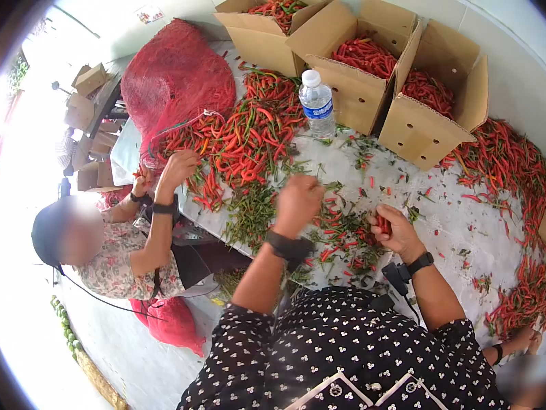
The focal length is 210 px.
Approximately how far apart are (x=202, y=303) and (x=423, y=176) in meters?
1.330

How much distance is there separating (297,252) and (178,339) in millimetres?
1253

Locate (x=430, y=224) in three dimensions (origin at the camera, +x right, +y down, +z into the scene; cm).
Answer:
(37.9, 4.3, 40.3)

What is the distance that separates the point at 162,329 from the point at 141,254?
937mm

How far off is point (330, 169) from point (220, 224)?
12.32 inches

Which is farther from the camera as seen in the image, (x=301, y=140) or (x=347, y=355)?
(x=301, y=140)

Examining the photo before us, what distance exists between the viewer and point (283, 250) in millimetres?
365

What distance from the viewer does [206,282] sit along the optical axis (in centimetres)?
120.6

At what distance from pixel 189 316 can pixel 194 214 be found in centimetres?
99.7

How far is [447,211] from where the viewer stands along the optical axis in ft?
1.300

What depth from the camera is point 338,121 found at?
19.06 inches

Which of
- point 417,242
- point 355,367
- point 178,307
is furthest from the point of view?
point 178,307

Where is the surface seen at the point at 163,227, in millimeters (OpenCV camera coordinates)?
(-287, 55, 491)

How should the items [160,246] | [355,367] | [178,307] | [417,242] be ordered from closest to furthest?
[355,367]
[417,242]
[160,246]
[178,307]

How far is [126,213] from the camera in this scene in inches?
28.12

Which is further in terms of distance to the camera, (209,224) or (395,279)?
(209,224)

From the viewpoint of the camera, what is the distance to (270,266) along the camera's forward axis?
35.9cm

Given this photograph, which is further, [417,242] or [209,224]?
[209,224]

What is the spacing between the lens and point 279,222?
378mm

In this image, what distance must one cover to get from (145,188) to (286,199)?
0.515m

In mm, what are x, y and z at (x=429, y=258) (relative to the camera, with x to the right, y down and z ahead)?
(292, 98, 304)

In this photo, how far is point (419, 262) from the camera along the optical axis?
312 millimetres

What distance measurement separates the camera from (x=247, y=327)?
283 mm
